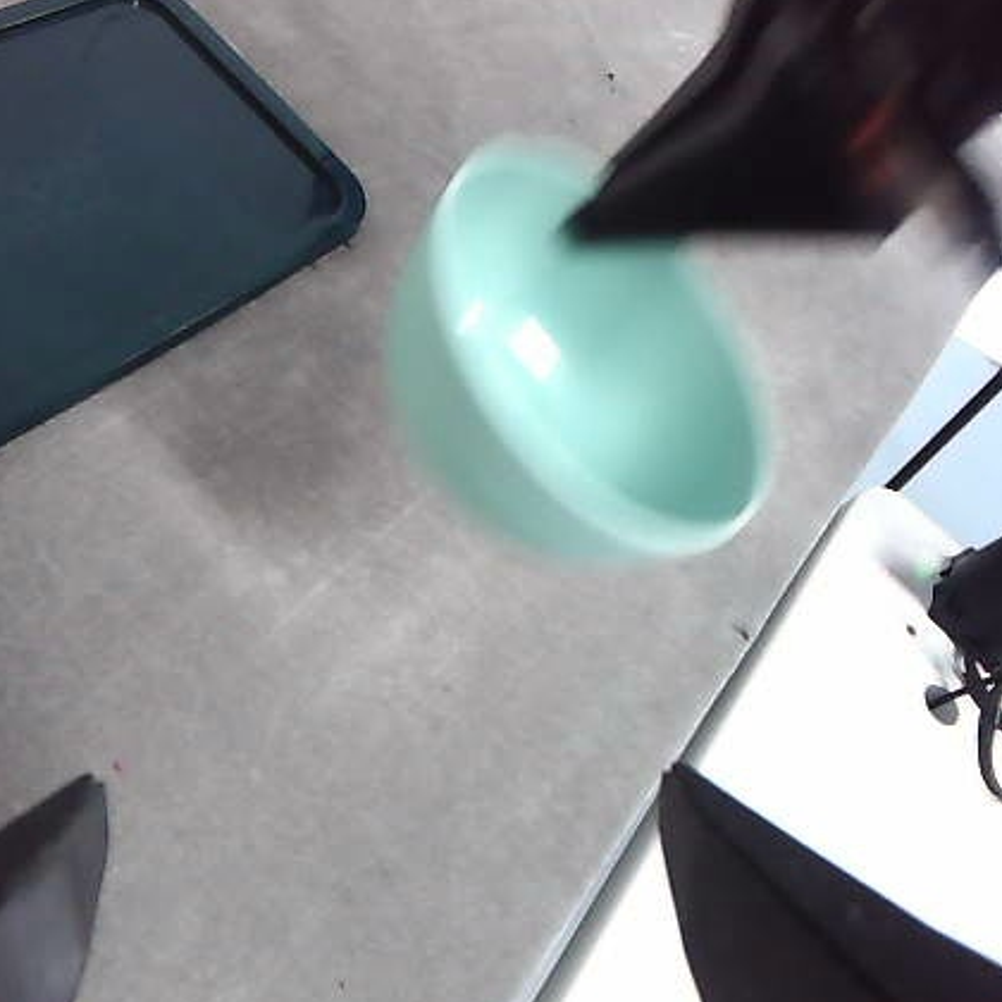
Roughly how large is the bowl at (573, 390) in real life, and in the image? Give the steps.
Real size ≈ 11.5 cm
Opposite edges: (427, 232), (730, 536)
Size in pixels = √((730 - 427)² + (536 - 232)²) = 429 px
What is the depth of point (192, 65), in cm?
49.9
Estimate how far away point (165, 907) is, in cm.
32.7
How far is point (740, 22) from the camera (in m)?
0.288
